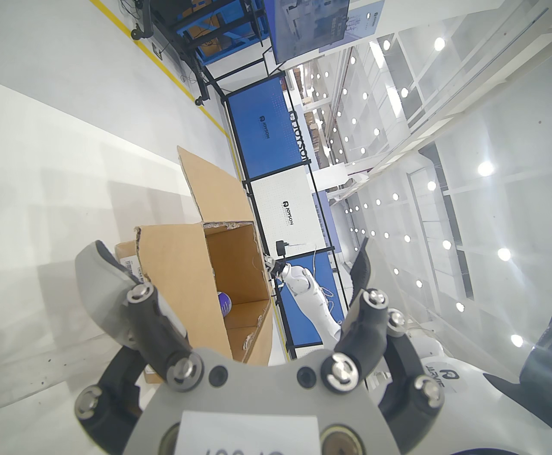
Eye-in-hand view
Quick one: depth of the box @ x=173, y=253, in cm? Number only.
Answer:
21
Along the viewing direction, how far away is the surface at x=253, y=121, in cm? Number only.
Answer:
331
Would you say the surface at x=293, y=153 lies more than 410cm from where the camera is? True or false?
Answer:
False.
Depth ordering question: the surface at x=285, y=50 in front of the surface at x=379, y=176 relative to the camera? True or false?
Answer:
True.
What's farther from the viewpoint: the surface at x=280, y=94 or the surface at x=56, y=321?
Answer:
surface at x=280, y=94
Tell me how far into the scene the surface at x=415, y=17 sits, measured from the camera. In cm, please. Number only.
Answer:
248
